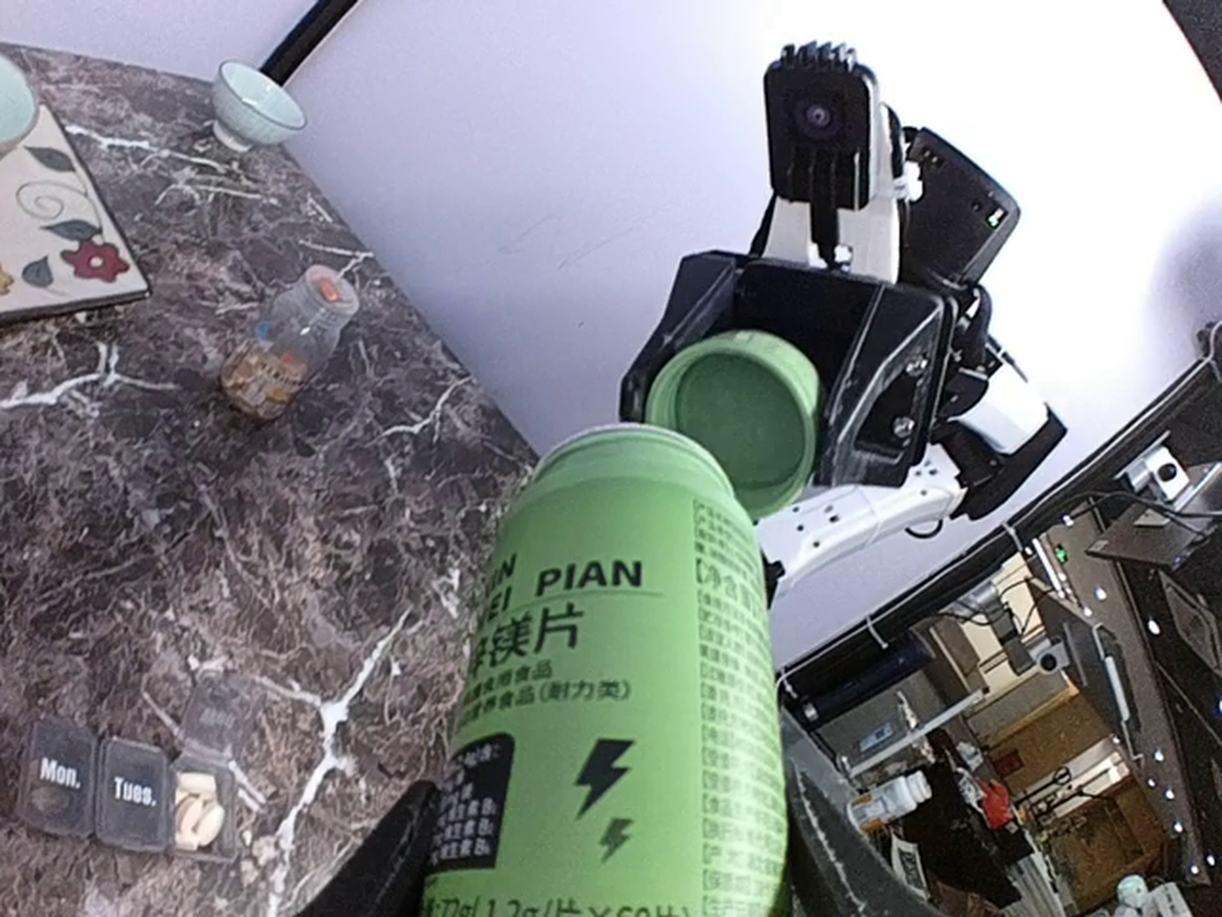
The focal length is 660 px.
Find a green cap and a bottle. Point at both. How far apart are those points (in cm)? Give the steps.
Green cap: at (739, 392), depth ~ 17.0 cm
Bottle: at (294, 339), depth ~ 34.7 cm
Difference across the image ~ 21.8 cm
Depth difference = 34.7 - 17.0 = 17.7 cm
Total distance = sqrt(difference across the image**2 + depth difference**2) = sqrt(21.8**2 + 17.7**2) = 28.1 cm
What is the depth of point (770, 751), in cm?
7.8
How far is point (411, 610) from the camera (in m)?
0.39
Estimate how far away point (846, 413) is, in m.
0.15
